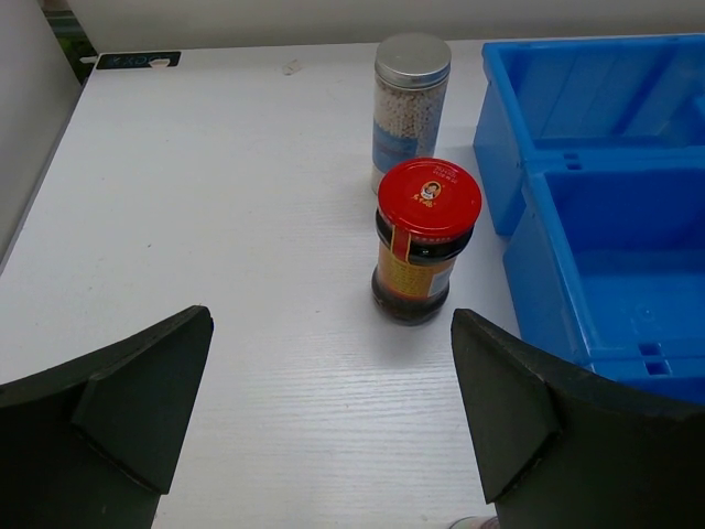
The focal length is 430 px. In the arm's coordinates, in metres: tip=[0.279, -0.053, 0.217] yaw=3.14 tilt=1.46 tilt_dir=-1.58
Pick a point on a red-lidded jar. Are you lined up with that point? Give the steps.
Red-lidded jar: at (430, 195)
Going straight down, the gripper lands at: (336, 442)
Offset right in the image ~ 0.060 m
Offset up in the image ~ 0.121 m
Image right, in the arm's axes = (cos(yaw), sin(yaw)) = (cos(3.14), sin(3.14)) = (-1.000, 0.002)
Image up, in the arm's axes = (-sin(yaw), cos(yaw)) = (-0.002, -1.000)
Move = offset right * image right + offset up * image up = 0.060 * (-1.000, 0.002) + 0.121 * (-0.002, -1.000) = (-0.060, -0.121) m
New position = tip + move = (0.279, -0.053) + (-0.060, -0.121) = (0.219, -0.174) m
Distance to move = sqrt((-0.060)**2 + (-0.121)**2) = 0.135 m
Lined up (within 0.02 m)? 0.135 >= 0.02, so no
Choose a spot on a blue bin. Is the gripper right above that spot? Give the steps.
Blue bin: at (571, 104)
Going straight down, the gripper lands at: (336, 442)
Offset right in the image ~ 0.239 m
Offset up in the image ~ 0.317 m
Image right, in the arm's axes = (cos(yaw), sin(yaw)) = (cos(3.14), sin(3.14)) = (-1.000, 0.002)
Image up, in the arm's axes = (-sin(yaw), cos(yaw)) = (-0.002, -1.000)
Move = offset right * image right + offset up * image up = 0.239 * (-1.000, 0.002) + 0.317 * (-0.002, -1.000) = (-0.240, -0.317) m
New position = tip + move = (0.279, -0.053) + (-0.240, -0.317) = (0.039, -0.370) m
Distance to move = sqrt((-0.240)**2 + (-0.317)**2) = 0.398 m
Lined up (within 0.02 m)? 0.398 >= 0.02, so no
